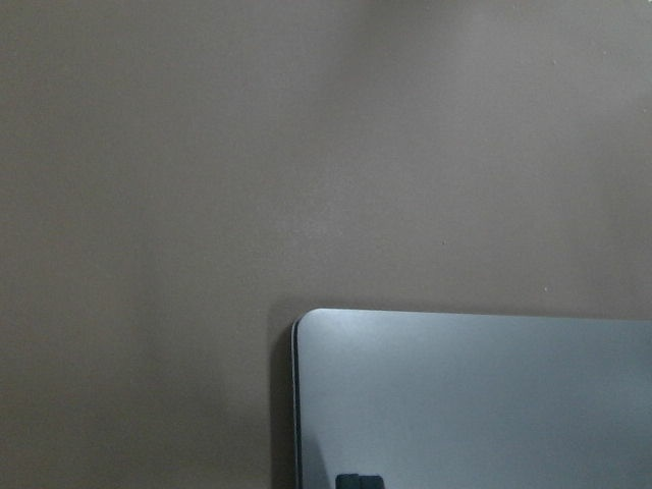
What is the depth value of the point at (248, 119)? 22.4 cm
What depth does the camera see the point at (501, 160) at? 29.2 cm
What distance is the point at (212, 341) from the camera at? 18.3 cm
